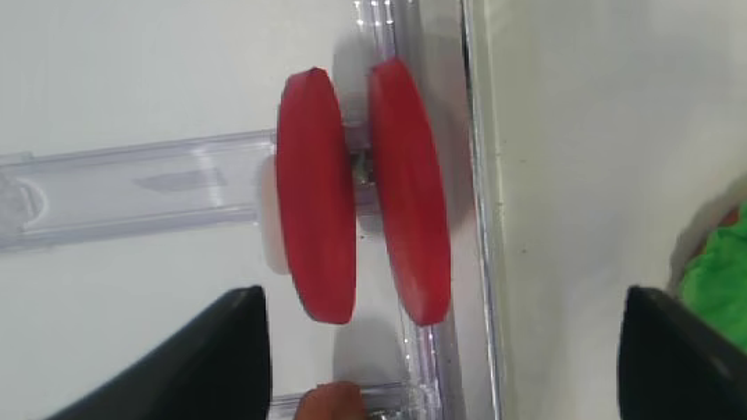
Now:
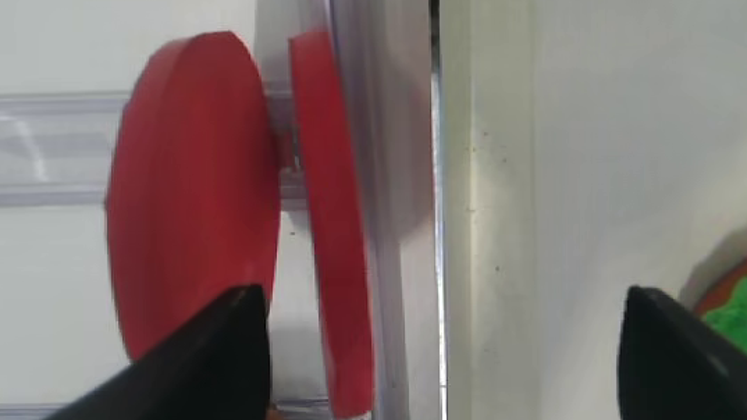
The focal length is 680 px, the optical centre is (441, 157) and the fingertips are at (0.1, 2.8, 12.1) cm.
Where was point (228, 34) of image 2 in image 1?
[325, 72]
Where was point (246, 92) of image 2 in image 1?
[334, 121]
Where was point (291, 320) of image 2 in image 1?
[364, 313]
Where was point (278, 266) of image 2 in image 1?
[357, 264]
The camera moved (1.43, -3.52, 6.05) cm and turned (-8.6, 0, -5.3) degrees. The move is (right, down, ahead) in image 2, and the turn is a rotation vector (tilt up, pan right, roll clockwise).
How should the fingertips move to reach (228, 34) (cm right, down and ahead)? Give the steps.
In image 1: (325, 72)
Lens distortion: small
Without the rotation = (325, 72) rotated by (8.6, 0, 5.3) degrees = (335, -45)
Shift in x = 335 - 228 = 107 px
Pixels from centre = 335 - 441 = -106 px
Depth = (focal length * move right - pixels from centre * move ahead) / shift = (680 * 1.43 - (-106) * 6.05) / 107 = (972.4 - (-641.3)) / 107 = 1613.7 / 107 = 15.1 cm
Right of the camera = (x - centre x) * depth / focal length = (228 - 441) * 15.1 / 680 = -4.7 cm
Down from the camera = (y - centre y) * depth / focal length = (34 - 157) * 15.1 / 680 = -2.7 cm
Offset = (right, down, depth) - fingertips = (-4.7, -2.7, 15.1) - (0.1, 2.8, 12.1) = (-4.8, -5.5, 3.0) cm
Between the fingers? no
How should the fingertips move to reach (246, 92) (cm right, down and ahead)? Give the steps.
In image 1: (334, 121)
Lens distortion: small
Without the rotation = (334, 121) rotated by (8.6, 0, 5.3) degrees = (340, 7)
Shift in x = 340 - 246 = 94 px
Pixels from centre = 340 - 441 = -101 px
Depth = (focal length * move right - pixels from centre * move ahead) / shift = (680 * 1.43 - (-101) * 6.05) / 94 = (972.4 - (-611.05)) / 94 = 1583.45 / 94 = 16.8 cm
Right of the camera = (x - centre x) * depth / focal length = (246 - 441) * 16.8 / 680 = -4.8 cm
Down from the camera = (y - centre y) * depth / focal length = (92 - 157) * 16.8 / 680 = -1.6 cm
Offset = (right, down, depth) - fingertips = (-4.8, -1.6, 16.8) - (0.1, 2.8, 12.1) = (-4.9, -4.4, 4.7) cm
Between the fingers? no
